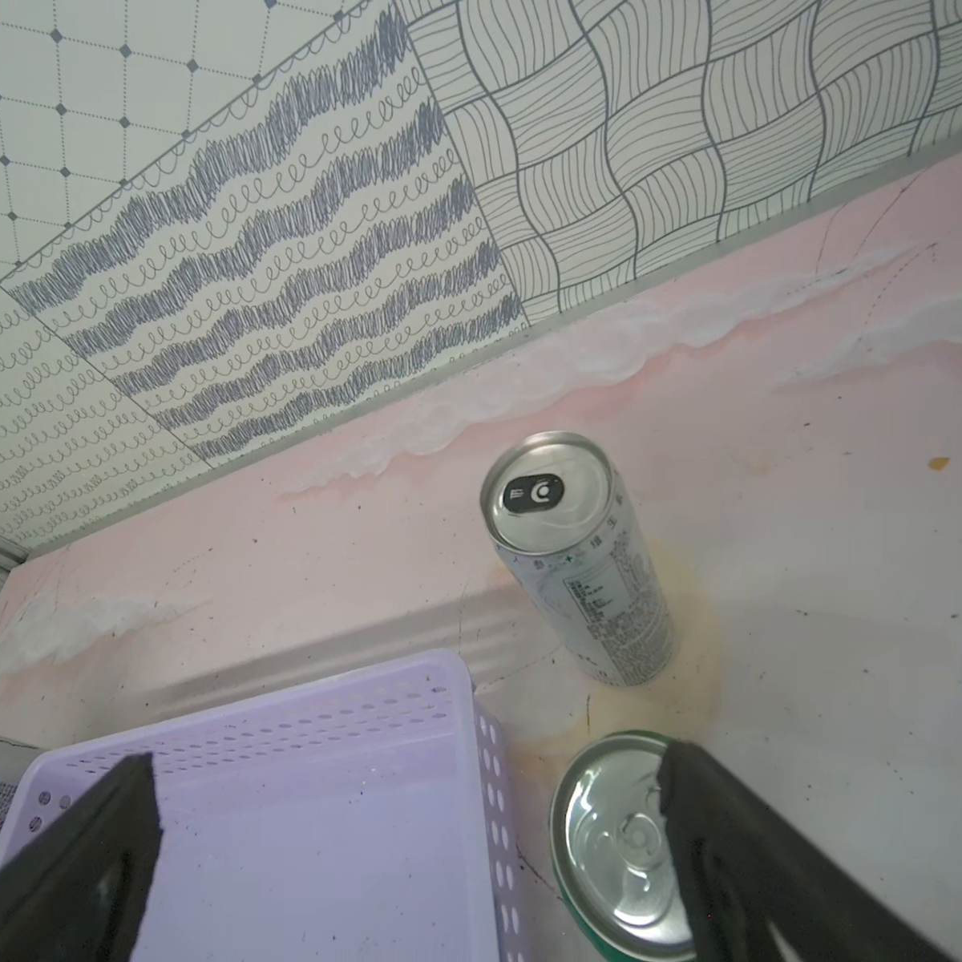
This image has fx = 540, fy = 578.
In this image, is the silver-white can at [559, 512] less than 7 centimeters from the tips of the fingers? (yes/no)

No.

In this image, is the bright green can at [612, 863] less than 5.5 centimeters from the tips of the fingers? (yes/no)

No.

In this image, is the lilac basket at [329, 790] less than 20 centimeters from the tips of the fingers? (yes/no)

No.

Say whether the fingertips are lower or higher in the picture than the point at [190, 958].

Higher.

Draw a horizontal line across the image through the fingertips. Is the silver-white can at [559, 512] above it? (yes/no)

Yes.

